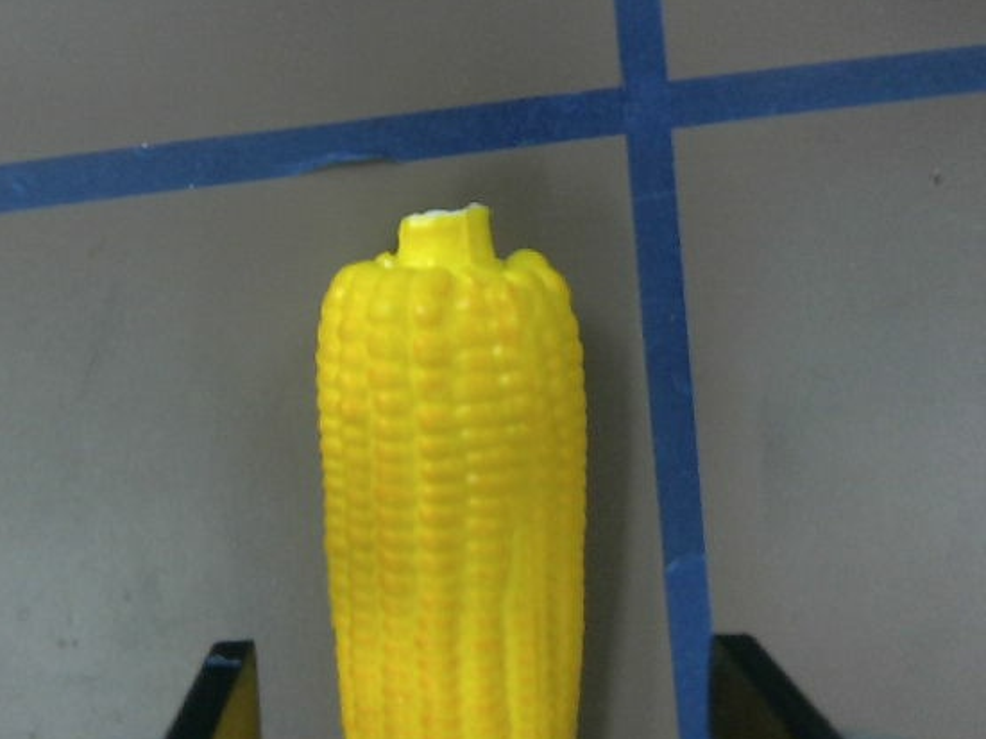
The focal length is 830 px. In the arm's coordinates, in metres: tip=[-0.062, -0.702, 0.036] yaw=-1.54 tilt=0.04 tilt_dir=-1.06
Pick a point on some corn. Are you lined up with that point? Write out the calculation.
Corn: at (451, 373)
Where the gripper would land: (479, 665)
Offset right in the image: about -0.005 m
Offset up in the image: about 0.058 m
Image right, in the arm's axes = (cos(yaw), sin(yaw)) = (cos(-1.54), sin(-1.54)) = (0.031, -1.000)
Image up, in the arm's axes = (-sin(yaw), cos(yaw)) = (1.000, 0.031)
Move = offset right * image right + offset up * image up = -0.005 * (0.031, -1.000) + 0.058 * (1.000, 0.031) = (0.058, 0.007) m
Goal = tip + move = (-0.062, -0.702) + (0.058, 0.007) = (-0.004, -0.695) m
Distance to move = sqrt(0.058^2 + 0.007^2) = 0.058 m
Lined up (within 0.02 m)? 0.058 >= 0.02, so no
